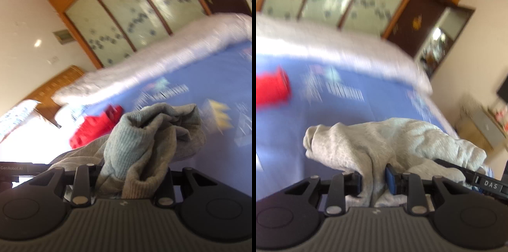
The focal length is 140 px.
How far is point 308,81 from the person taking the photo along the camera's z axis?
1.647 feet

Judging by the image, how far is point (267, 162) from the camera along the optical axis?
0.735ft

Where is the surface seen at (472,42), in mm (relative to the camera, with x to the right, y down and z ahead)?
(1279, -1186, 1481)

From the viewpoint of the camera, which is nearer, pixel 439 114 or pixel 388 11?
pixel 439 114

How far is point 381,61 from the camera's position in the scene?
0.849 meters

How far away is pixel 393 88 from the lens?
846mm

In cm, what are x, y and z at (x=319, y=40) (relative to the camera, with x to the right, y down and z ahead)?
(-38.3, -54.7, 73.9)

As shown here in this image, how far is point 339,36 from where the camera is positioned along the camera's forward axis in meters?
0.968

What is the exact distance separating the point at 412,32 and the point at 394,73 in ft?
6.045

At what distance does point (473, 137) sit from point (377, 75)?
0.997m

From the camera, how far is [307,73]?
539 millimetres

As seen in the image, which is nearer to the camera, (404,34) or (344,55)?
(344,55)

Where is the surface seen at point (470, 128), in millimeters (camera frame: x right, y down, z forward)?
(836, 9, 1181)

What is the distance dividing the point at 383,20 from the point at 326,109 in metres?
1.986

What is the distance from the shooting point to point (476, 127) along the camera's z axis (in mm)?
1123

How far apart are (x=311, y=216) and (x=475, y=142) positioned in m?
1.379

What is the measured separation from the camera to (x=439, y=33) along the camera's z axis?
236.4cm

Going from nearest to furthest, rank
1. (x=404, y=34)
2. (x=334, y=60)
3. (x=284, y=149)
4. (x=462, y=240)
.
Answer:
(x=462, y=240) → (x=284, y=149) → (x=334, y=60) → (x=404, y=34)

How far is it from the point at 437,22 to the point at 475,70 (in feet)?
4.451

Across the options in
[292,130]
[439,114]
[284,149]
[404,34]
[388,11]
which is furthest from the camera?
[404,34]

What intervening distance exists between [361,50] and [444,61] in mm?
1615

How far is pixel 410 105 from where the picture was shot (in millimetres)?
784
